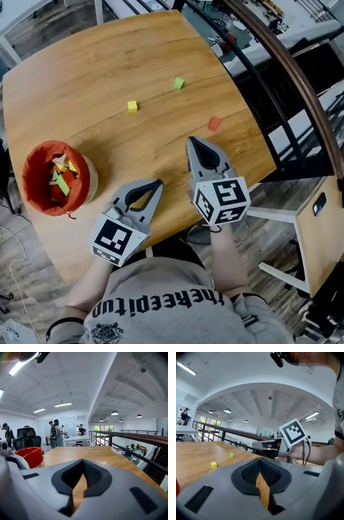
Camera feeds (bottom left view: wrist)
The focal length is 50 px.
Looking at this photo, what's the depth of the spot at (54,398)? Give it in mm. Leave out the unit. 2835
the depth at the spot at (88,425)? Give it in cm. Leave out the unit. 412.9
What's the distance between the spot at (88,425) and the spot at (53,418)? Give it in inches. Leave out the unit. 125.0
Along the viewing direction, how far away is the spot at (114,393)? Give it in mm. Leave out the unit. 2243
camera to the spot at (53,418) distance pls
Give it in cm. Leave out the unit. 391.9
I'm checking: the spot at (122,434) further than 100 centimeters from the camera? no
